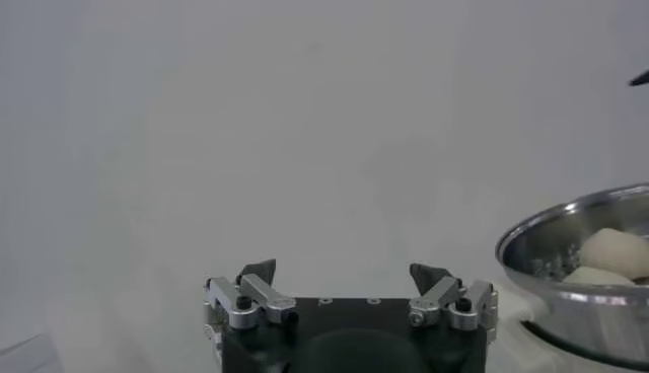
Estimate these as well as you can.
Input: What is the depth value of the baozi near (613,248)? Report lengths in cm. Leave out the unit.
Output: 38.6
Input: what is distance between the baozi near (613,248) and the point at (319,25)
Report lengths in cm. Leave out the unit.
Output: 57.0
Input: Could you tell me how far apart the point at (60,66) and the point at (130,202) really are? Report lengths in cm. Leave out the unit.
Output: 29.9
Input: Please tell me the depth of the point at (530,70) as seen from the camera. Report lengths in cm. Leave out the unit.
Output: 62.5
Input: the depth at the point at (130,202)? Report lengths in cm. Leave out the unit.
Output: 65.5
Input: What depth would a depth sensor at the camera report for the point at (319,25)? Report lengths in cm. Leave out the unit.
Output: 63.2
Input: Report the depth value at the point at (60,66). Report lengths in cm. Leave out the unit.
Output: 64.8
Input: Estimate the camera's range to the point at (5,134). Report lengths in cm. Leave out the unit.
Output: 65.6
